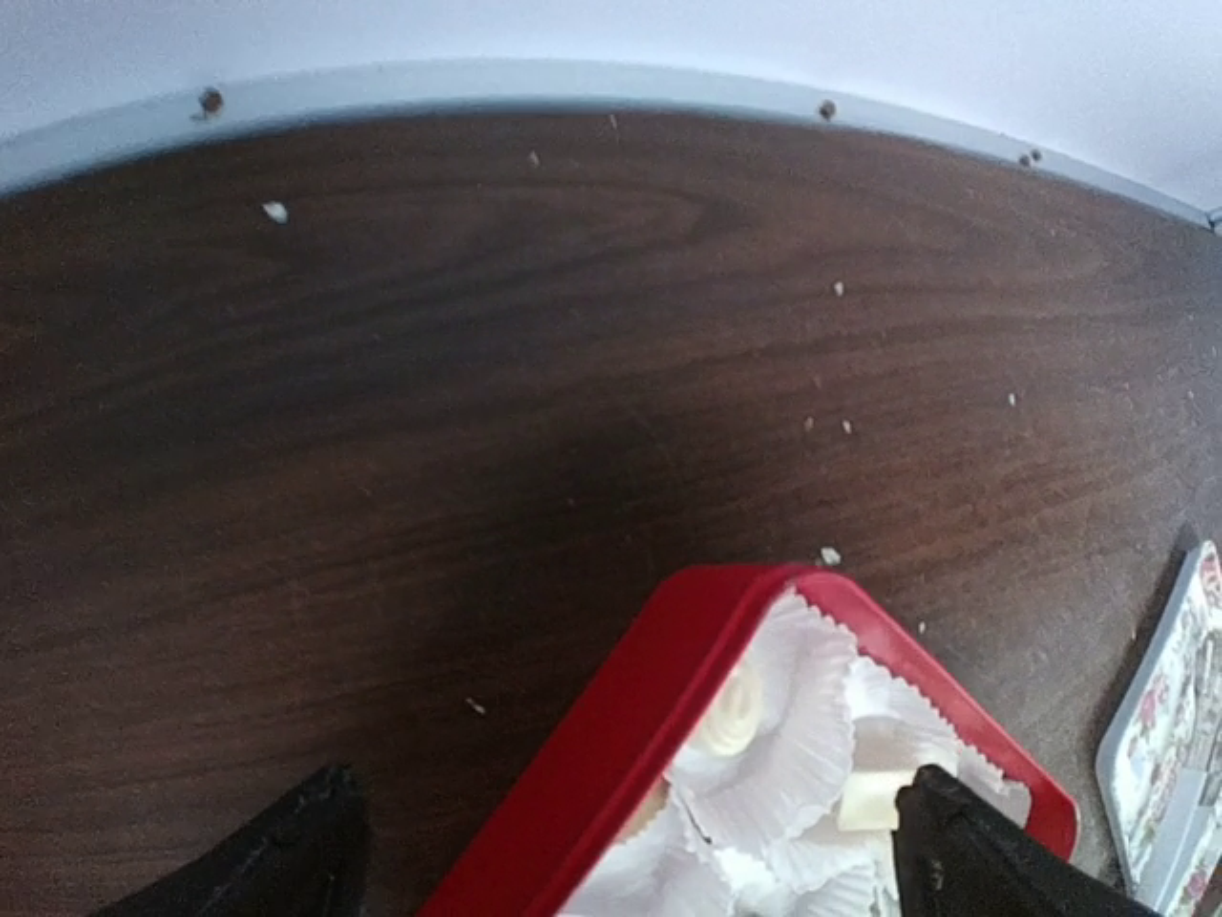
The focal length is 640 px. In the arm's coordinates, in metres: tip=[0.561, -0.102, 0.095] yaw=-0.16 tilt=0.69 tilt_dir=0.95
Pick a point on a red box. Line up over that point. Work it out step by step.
Red box: at (625, 726)
Where the gripper would land: (553, 739)
Offset right in the picture ≈ 0.012 m
Offset up in the picture ≈ 0.006 m
Picture right, in the arm's axes = (cos(yaw), sin(yaw)) = (cos(-0.16), sin(-0.16)) = (0.987, -0.159)
Picture up, in the arm's axes = (-sin(yaw), cos(yaw)) = (0.159, 0.987)
Move = offset right · picture right + offset up · picture up = 0.012 · (0.987, -0.159) + 0.006 · (0.159, 0.987) = (0.013, 0.004) m
Goal = tip + move = (0.561, -0.102) + (0.013, 0.004) = (0.574, -0.098) m
Length of the move = √(0.013² + 0.004²) = 0.014 m
Lined up to begin with (within 0.02 m)? 0.014 < 0.02, so yes
